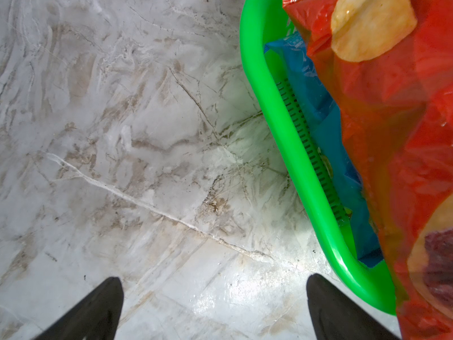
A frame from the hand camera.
Is it an upward or downward move in the gripper's image to point at the green basket at (265, 23)? Use a full sentence. In the wrist camera frame, the gripper points at the green basket at (265, 23) by going up.
fingertips to the green basket at (265, 23), forward component along the approach axis only? Use a full sentence. The forward distance from the fingertips along the gripper's pointing direction to the green basket at (265, 23) is 4.8 in.
What direction, left or right, puts the gripper in line with the green basket at (265, 23)? Use a full sentence. Relative to my fingers, the green basket at (265, 23) is on my right.
